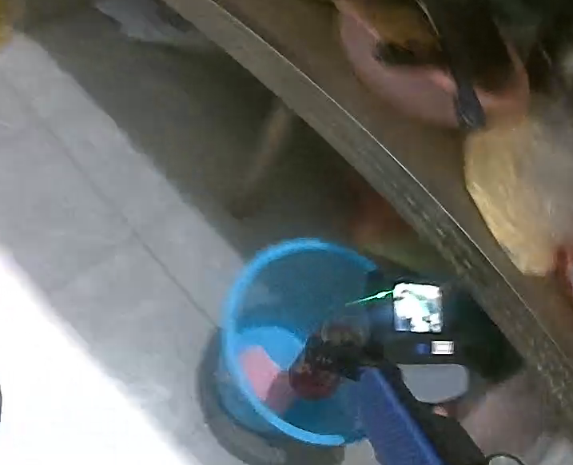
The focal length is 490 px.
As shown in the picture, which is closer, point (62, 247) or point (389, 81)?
point (389, 81)

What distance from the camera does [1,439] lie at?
17.9 cm

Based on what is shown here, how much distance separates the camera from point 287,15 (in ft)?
1.96

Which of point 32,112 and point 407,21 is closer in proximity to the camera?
point 407,21

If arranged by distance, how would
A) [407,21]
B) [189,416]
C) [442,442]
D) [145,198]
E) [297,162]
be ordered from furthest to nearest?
[297,162] → [145,198] → [189,416] → [407,21] → [442,442]

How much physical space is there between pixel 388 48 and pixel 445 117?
0.16 meters

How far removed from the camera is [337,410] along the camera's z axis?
623 mm

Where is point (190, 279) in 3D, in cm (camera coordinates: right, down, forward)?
(-15.0, 7.4, 76.3)

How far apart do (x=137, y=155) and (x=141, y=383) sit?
409 millimetres

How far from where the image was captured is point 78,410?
0.658 ft

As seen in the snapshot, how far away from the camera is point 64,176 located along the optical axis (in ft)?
2.53

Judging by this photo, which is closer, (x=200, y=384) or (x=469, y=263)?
(x=469, y=263)

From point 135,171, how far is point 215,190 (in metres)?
0.14

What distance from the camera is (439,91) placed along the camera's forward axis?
49.3 centimetres

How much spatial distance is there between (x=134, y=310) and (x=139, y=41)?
620 millimetres

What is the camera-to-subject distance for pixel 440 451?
88 millimetres

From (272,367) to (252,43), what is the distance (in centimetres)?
44.8

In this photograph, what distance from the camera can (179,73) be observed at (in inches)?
38.62

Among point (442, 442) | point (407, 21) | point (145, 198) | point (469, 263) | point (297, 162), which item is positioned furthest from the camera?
point (297, 162)

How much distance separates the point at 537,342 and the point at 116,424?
0.48 m

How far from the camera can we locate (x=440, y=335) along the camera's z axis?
43.8cm

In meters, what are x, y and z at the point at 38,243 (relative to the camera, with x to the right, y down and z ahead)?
(-0.384, 0.016, 0.698)

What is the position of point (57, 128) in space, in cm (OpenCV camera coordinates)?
(-41.2, -19.5, 81.4)
